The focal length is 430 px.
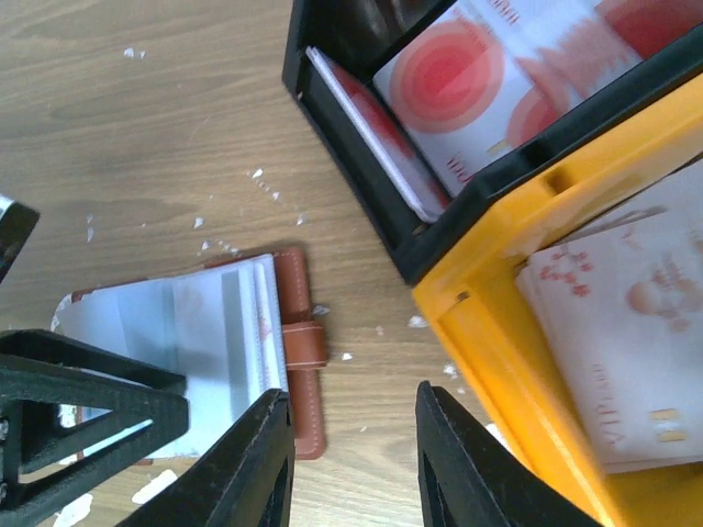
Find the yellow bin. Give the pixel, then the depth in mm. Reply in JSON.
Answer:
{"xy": [517, 220], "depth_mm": 120}

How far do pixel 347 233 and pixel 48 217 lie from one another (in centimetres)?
21.7

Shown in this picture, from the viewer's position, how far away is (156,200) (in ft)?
0.86

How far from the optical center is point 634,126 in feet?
0.36

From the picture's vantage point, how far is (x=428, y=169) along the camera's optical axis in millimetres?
199

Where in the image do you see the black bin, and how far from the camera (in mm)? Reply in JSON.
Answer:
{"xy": [363, 187], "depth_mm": 180}

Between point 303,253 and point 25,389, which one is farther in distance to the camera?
point 303,253

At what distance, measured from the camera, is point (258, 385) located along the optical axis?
206 mm

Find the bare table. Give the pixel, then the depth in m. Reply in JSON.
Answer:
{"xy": [166, 120], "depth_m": 0.267}

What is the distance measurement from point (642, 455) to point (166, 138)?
28.8cm

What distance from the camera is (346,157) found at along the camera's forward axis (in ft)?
0.61

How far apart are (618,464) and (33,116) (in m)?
0.41

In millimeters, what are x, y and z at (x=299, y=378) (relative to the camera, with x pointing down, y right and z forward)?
(54, -26, 207)

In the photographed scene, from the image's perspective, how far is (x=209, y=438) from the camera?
0.705ft

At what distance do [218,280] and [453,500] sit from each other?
0.17 meters

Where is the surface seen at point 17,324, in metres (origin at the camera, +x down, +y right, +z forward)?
(0.040, -0.226, 0.285)

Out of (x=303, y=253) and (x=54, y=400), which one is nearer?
(x=54, y=400)

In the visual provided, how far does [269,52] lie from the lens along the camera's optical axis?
0.25 m

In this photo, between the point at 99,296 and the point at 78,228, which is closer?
the point at 99,296

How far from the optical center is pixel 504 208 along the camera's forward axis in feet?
0.40
